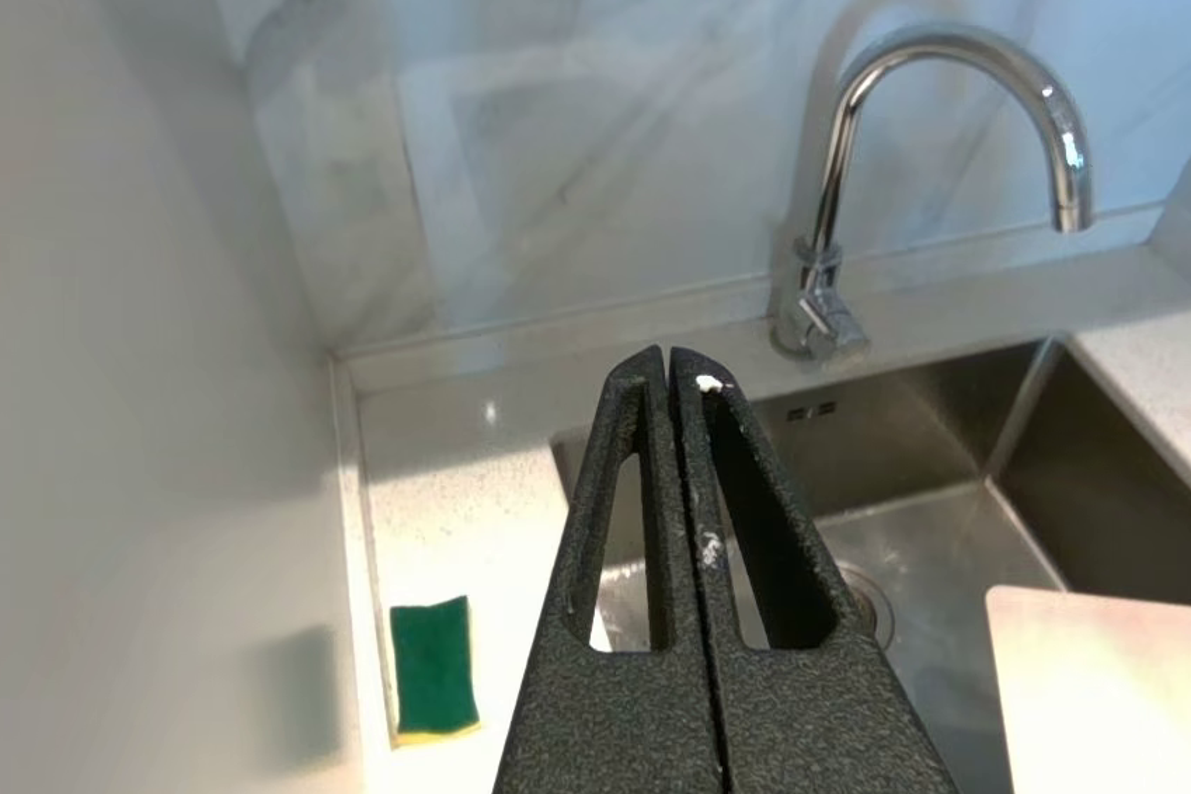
Prompt: Estimate the sponge near (428,629)'s real width, not how big it looks in the image.
(a) 1.9 inches
(b) 0.9 inches
Response: (a)

Prompt: How long does the sponge near (428,629) measure from end to end?
(a) 1.8 inches
(b) 0.9 inches
(c) 3.6 inches
Response: (c)

Prompt: Depth to the sponge near (428,629), please.
(a) 12.8 inches
(b) 49.7 inches
(c) 98.0 inches
(d) 25.2 inches
Response: (d)

